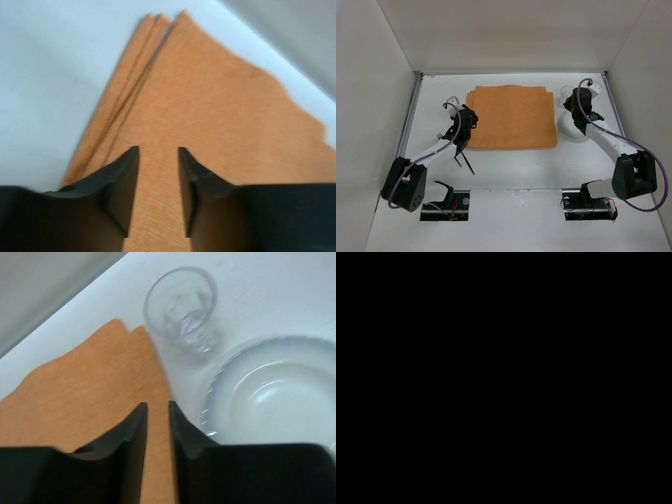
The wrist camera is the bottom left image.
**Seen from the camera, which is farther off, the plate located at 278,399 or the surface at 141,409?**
the plate located at 278,399

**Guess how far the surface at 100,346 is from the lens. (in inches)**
approx. 14.5 inches

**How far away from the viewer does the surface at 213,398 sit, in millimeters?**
approx. 294 millimeters

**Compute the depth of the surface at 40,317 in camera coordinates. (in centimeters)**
approx. 47.0 centimeters

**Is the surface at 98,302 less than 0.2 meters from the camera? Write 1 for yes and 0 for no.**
0

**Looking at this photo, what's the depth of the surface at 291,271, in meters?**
approx. 0.286 meters

